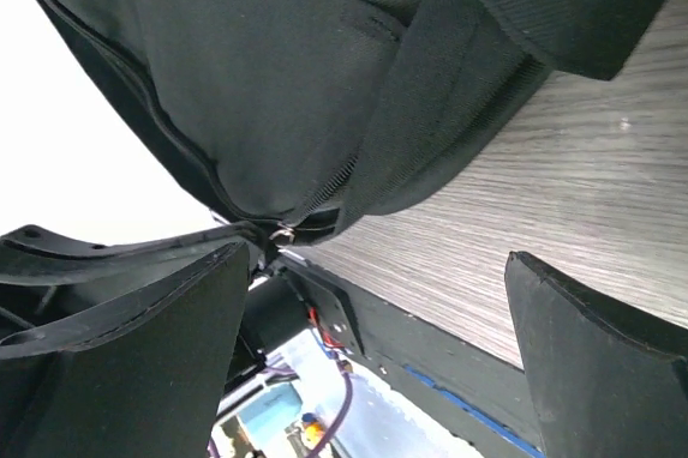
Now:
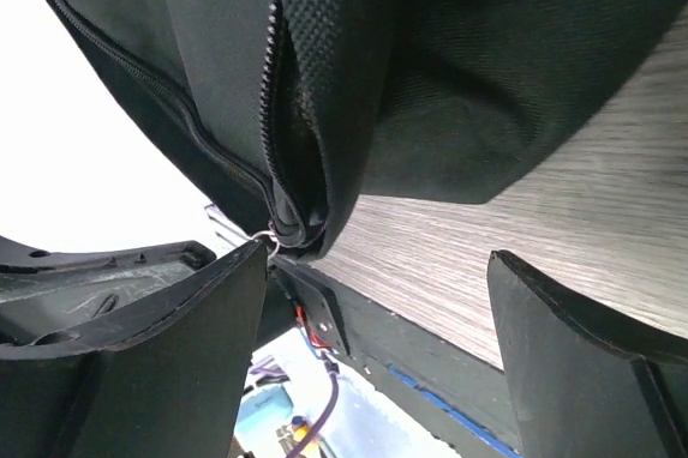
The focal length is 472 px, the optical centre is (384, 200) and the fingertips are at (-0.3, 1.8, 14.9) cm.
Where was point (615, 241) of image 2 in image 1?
[648, 249]
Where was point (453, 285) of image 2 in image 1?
[475, 289]
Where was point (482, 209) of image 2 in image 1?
[507, 215]
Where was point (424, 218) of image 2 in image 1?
[445, 223]
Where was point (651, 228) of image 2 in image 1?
[685, 236]
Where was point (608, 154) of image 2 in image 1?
[641, 164]
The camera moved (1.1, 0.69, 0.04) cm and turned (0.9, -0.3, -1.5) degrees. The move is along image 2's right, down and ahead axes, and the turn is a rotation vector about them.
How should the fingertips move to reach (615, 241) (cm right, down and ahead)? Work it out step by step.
Match in image 1: (648, 249)
Lens distortion: small
Corrected for the turn = (648, 249) rotated by (-0.9, 0.3, 1.5) degrees = (650, 264)
Parallax in x = 650 - 615 = 35 px
Pixels from centre = 650 - 384 = 266 px
Depth = (focal length * move right - pixels from centre * move ahead) / parallax = (472 * 1.1 - 266 * 0.04) / 35 = (519.2 - 10.64) / 35 = 508.56 / 35 = 14.5 cm
Right of the camera = (x - centre x) * depth / focal length = (615 - 384) * 14.5 / 472 = 7.1 cm
Down from the camera = (y - centre y) * depth / focal length = (241 - 200) * 14.5 / 472 = 1.3 cm
From the fingertips = (right, down, depth) - fingertips = (7.1, 1.3, 14.5) - (-0.3, 1.8, 14.9) = (7.4, -0.5, -0.4) cm
Between the fingers? no
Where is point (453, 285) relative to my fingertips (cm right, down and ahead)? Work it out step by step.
Match in image 1: (475, 289)
Lens distortion: small
Corrected for the turn = (475, 289) rotated by (-0.9, 0.3, 1.5) degrees = (475, 299)
Parallax in x = 475 - 453 = 22 px
Pixels from centre = 475 - 384 = 91 px
Depth = (focal length * move right - pixels from centre * move ahead) / parallax = (472 * 1.1 - 91 * 0.04) / 22 = (519.2 - 3.64) / 22 = 515.56 / 22 = 23.4 cm
Right of the camera = (x - centre x) * depth / focal length = (453 - 384) * 23.4 / 472 = 3.4 cm
Down from the camera = (y - centre y) * depth / focal length = (285 - 200) * 23.4 / 472 = 4.2 cm
From the fingertips = (right, down, depth) - fingertips = (3.4, 4.2, 23.4) - (-0.3, 1.8, 14.9) = (3.7, 2.4, 8.5) cm
Between the fingers? no
